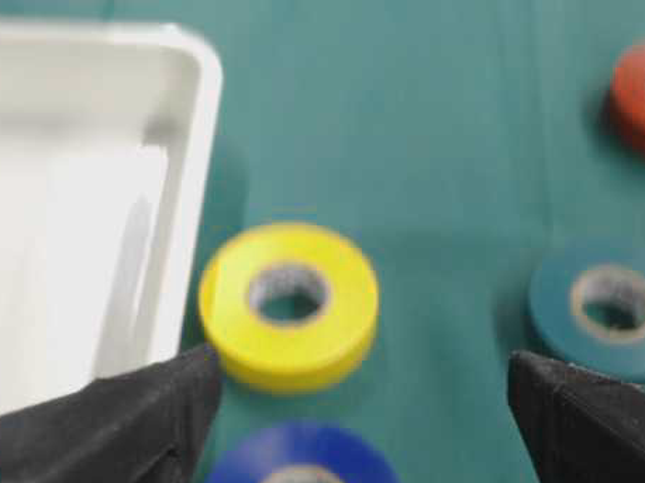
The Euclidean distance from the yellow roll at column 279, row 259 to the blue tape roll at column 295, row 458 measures 3.7 in.
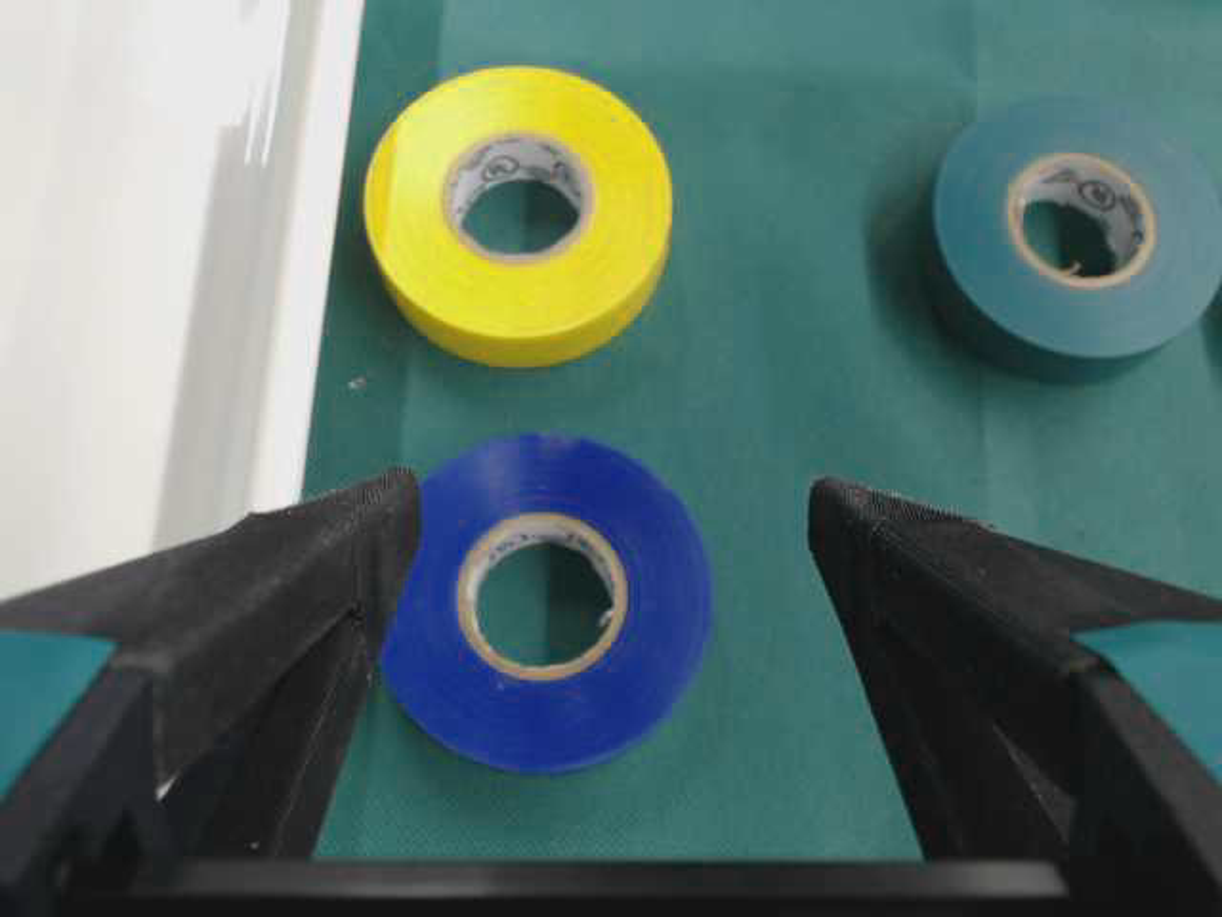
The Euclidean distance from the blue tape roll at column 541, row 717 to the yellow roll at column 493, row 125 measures 5.6 in.
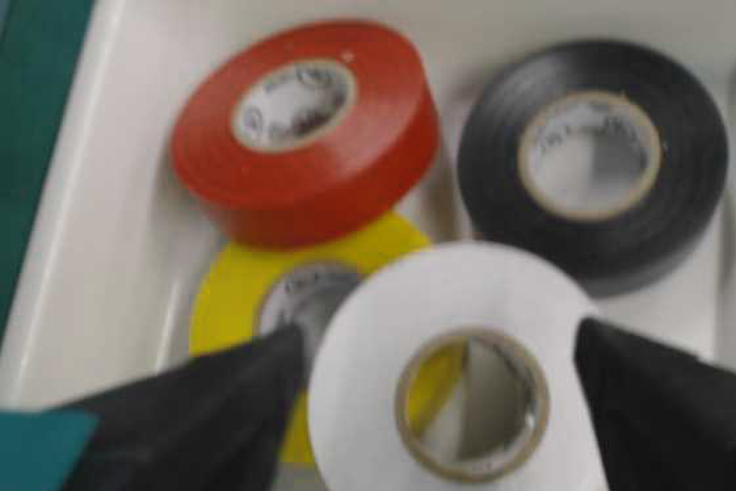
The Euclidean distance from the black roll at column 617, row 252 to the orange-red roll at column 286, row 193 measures 3.3 in.
